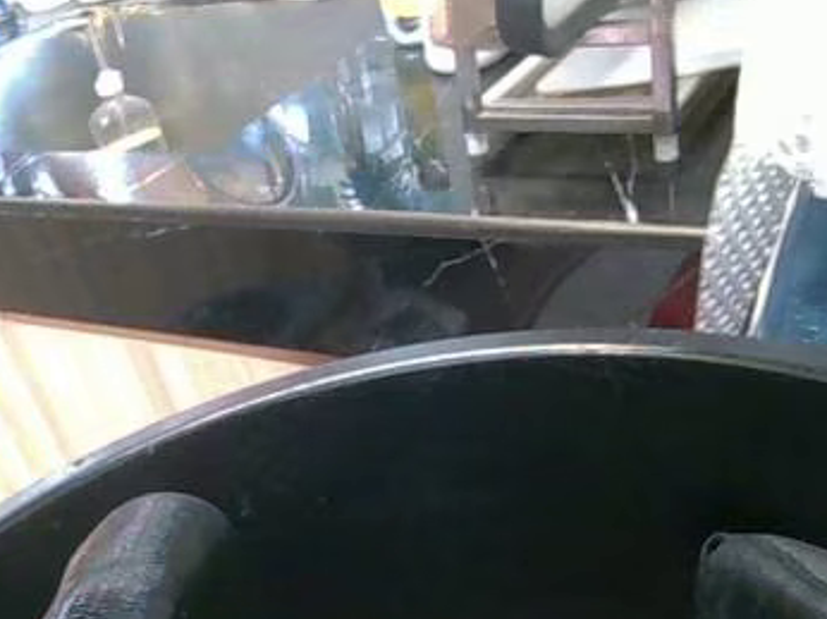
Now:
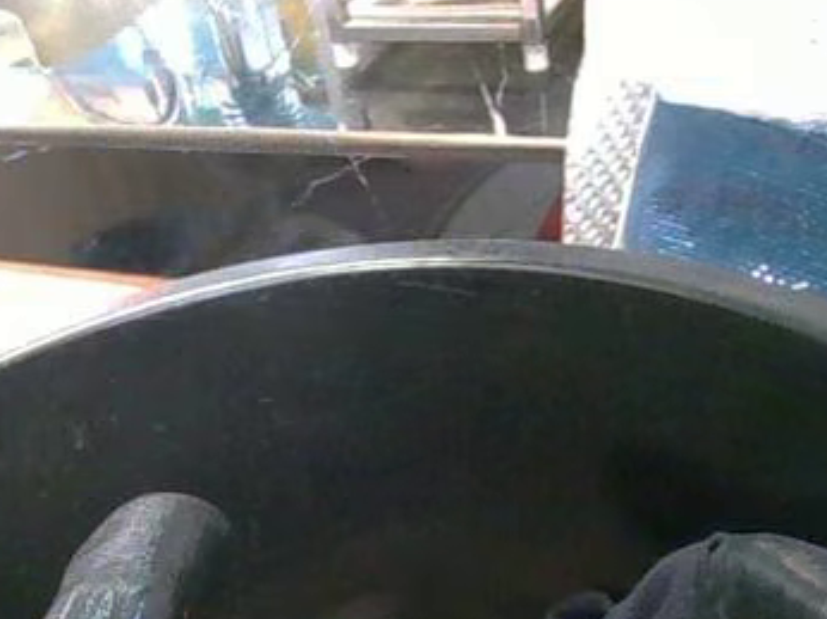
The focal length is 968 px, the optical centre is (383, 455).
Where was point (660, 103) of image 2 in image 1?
[812, 198]
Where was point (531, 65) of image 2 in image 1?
[661, 156]
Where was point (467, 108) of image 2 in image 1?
[597, 196]
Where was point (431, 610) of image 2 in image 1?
out of view
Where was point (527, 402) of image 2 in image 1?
[687, 487]
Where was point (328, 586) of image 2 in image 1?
out of view
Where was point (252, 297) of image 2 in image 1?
[419, 376]
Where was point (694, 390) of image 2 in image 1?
out of view
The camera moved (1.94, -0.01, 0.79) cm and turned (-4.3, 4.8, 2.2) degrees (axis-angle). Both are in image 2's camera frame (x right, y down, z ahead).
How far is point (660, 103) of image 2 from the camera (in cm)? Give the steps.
In image 1: (812, 198)
Lens distortion: small
With the camera's turn undone = (812, 198) rotated by (4.3, -4.8, -2.2) degrees = (716, 114)
Parallax in x = 716 - 660 = 56 px
Pixels from centre = 716 - 383 = 333 px
Depth = (focal length × move right - pixels from centre × move ahead) / parallax = (968 × 1.94 - 333 × 0.79) / 56 = (1877.92 - 263.07) / 56 = 1614.85 / 56 = 28.8 cm
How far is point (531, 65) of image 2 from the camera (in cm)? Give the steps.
In image 1: (661, 156)
Lens distortion: small
With the camera's turn undone = (661, 156) rotated by (4.3, -4.8, -2.2) degrees = (568, 72)
Parallax in x = 568 - 531 = 37 px
Pixels from centre = 568 - 383 = 185 px
Depth = (focal length × move right - pixels from centre × move ahead) / parallax = (968 × 1.94 - 185 × 0.79) / 37 = (1877.92 - 146.15) / 37 = 1731.77 / 37 = 46.8 cm
